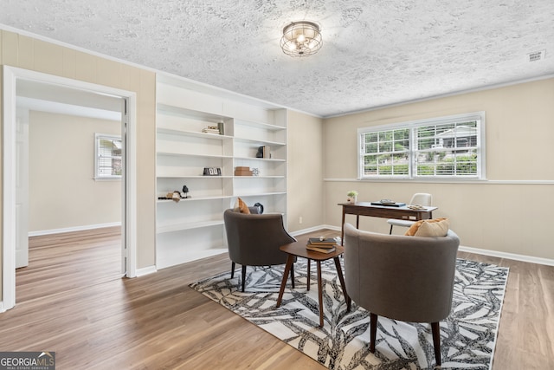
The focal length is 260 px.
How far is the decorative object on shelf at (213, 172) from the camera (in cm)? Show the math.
Edges: (202, 171), (221, 171)
Real span: about 29.7 cm
Span in the image = 221 - 202 = 19 px
Depth = focal length * real span / span in the image = 260 * 29.7 / 19 = 406.4 cm
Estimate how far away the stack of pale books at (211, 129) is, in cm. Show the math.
Edges: (202, 129), (222, 129)
Real span: about 32.0 cm
Span in the image = 222 - 202 = 20 px
Depth = focal length * real span / span in the image = 260 * 32.0 / 20 = 416.0 cm
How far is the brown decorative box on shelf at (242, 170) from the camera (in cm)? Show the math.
Edges: (234, 171), (252, 171)
Real span: about 30.6 cm
Span in the image = 252 - 234 = 18 px
Depth = focal length * real span / span in the image = 260 * 30.6 / 18 = 442.0 cm
